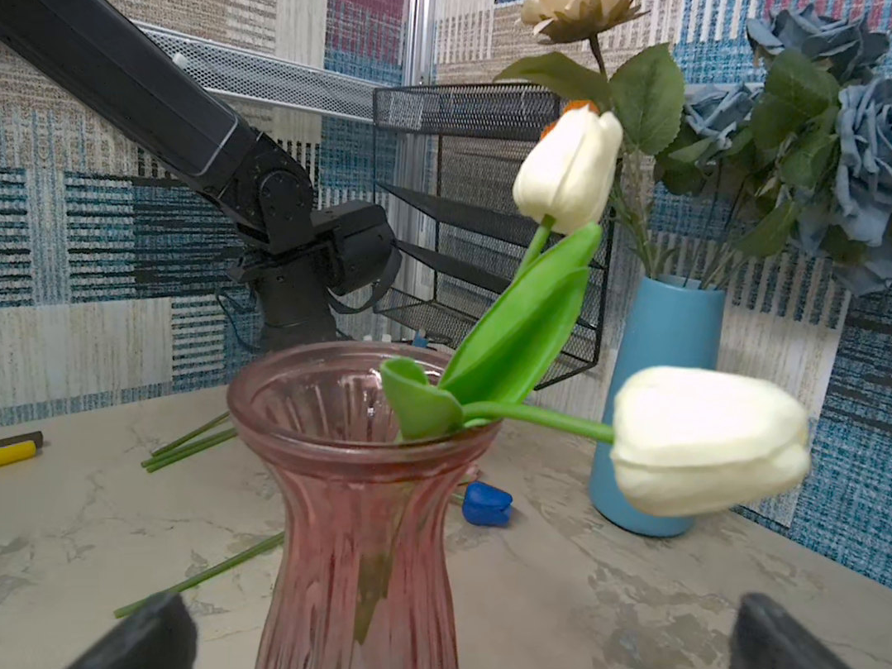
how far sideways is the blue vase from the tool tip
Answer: 7.4 in to the right
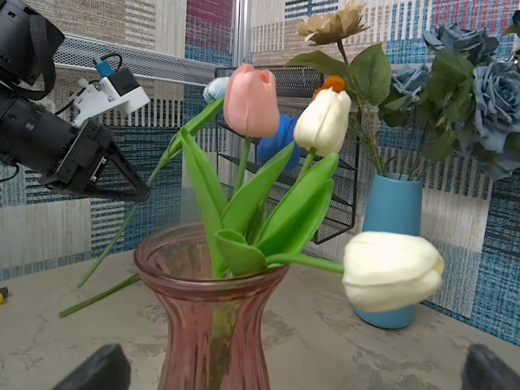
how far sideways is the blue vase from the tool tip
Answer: 5.9 in to the right
